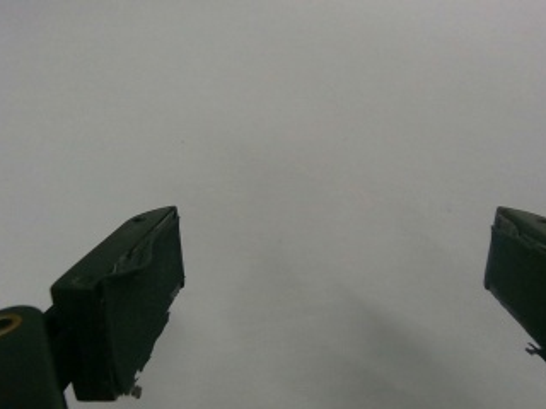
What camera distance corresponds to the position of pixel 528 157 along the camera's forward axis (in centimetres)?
17.3

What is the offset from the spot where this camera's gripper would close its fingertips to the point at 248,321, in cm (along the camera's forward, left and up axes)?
(1.0, 2.5, -3.1)

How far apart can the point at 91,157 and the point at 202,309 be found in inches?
3.09

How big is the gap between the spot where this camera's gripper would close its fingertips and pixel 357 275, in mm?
32

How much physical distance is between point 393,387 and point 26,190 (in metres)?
0.145

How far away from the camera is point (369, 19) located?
0.229 meters

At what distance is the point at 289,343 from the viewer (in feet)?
0.387

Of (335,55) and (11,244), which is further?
(335,55)

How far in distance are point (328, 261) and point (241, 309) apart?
3.5cm

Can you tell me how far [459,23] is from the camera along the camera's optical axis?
0.782ft

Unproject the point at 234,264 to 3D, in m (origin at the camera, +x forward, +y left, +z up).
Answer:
(0.132, 0.013, -0.021)

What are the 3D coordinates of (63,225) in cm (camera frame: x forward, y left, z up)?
(13.6, 7.3, -0.8)

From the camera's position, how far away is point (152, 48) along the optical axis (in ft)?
0.638

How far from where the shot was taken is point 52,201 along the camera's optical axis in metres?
0.141

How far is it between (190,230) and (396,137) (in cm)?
10.4

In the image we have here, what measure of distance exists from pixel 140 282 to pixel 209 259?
0.057 m

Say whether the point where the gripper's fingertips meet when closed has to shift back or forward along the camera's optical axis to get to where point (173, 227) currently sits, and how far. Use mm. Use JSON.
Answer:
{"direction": "back", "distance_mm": 20}

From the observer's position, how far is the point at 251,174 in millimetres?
154

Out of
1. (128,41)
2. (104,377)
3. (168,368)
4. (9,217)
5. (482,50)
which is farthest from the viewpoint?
(482,50)

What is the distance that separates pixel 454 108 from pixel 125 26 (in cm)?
18.1

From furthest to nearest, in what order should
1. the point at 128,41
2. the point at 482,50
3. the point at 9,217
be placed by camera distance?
the point at 482,50
the point at 128,41
the point at 9,217

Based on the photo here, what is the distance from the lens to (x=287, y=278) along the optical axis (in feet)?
0.427

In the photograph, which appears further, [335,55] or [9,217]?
[335,55]

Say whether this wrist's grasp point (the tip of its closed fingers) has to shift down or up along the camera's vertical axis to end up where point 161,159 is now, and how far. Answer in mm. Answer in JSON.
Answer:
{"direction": "up", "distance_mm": 25}

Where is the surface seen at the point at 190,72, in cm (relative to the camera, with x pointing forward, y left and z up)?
(18.6, 4.0, 6.5)

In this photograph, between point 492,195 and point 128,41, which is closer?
point 492,195

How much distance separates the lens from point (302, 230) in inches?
5.56
